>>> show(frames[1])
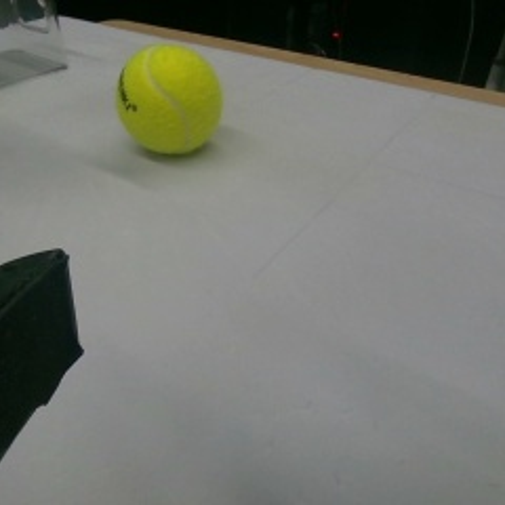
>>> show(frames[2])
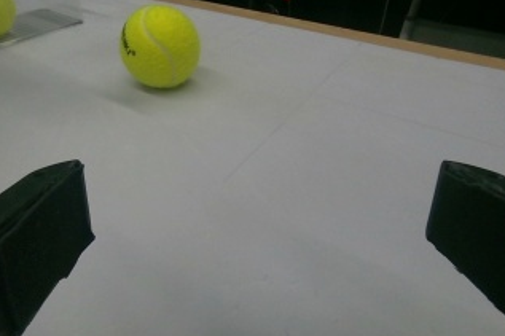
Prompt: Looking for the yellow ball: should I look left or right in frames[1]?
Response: left

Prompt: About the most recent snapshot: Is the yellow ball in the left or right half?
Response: left

